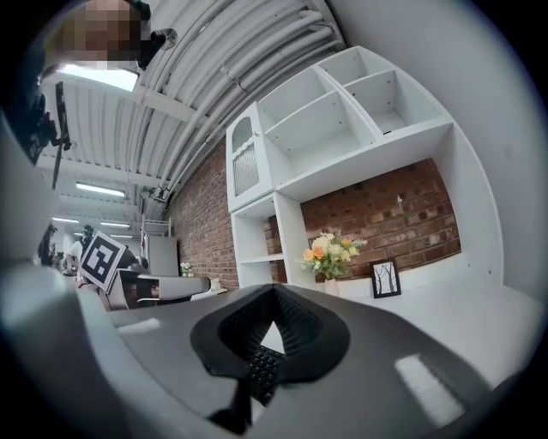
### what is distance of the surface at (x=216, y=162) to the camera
4.9 ft

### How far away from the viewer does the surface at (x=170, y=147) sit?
5.9 ft

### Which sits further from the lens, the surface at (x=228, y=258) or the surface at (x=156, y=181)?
the surface at (x=156, y=181)

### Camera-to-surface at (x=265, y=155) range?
1.7 ft

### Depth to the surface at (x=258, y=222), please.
2.5 ft

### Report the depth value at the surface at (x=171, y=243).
6.3 ft

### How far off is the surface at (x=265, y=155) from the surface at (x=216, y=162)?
4.1 ft

